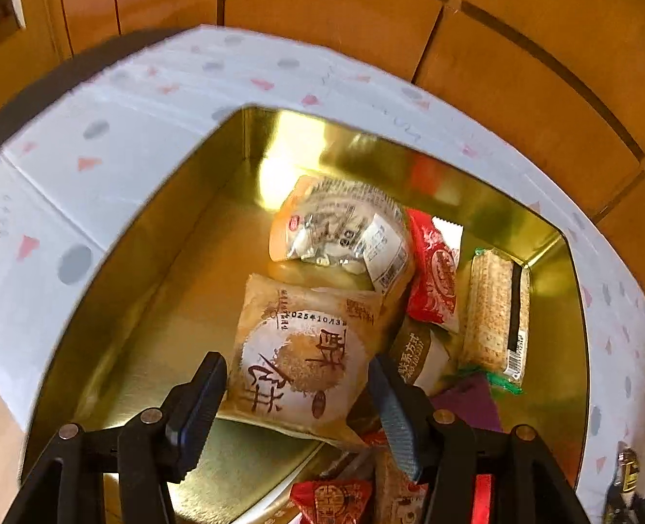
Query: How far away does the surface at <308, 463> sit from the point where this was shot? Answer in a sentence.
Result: The picture puts the surface at <308, 463> at a depth of 4.8 inches.
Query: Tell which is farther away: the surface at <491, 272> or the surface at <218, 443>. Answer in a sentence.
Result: Looking at the surface at <491, 272> and the surface at <218, 443>, the one further back is the surface at <491, 272>.
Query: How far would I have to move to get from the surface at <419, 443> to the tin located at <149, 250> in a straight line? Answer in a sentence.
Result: The vector from the surface at <419, 443> to the tin located at <149, 250> has a length of 5.9 inches.
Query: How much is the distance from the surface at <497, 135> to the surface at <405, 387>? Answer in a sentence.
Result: The distance from the surface at <497, 135> to the surface at <405, 387> is 17.4 inches.
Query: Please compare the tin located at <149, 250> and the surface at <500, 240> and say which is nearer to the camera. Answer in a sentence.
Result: Measured from the camera, the closer of the tin located at <149, 250> and the surface at <500, 240> is the tin located at <149, 250>.
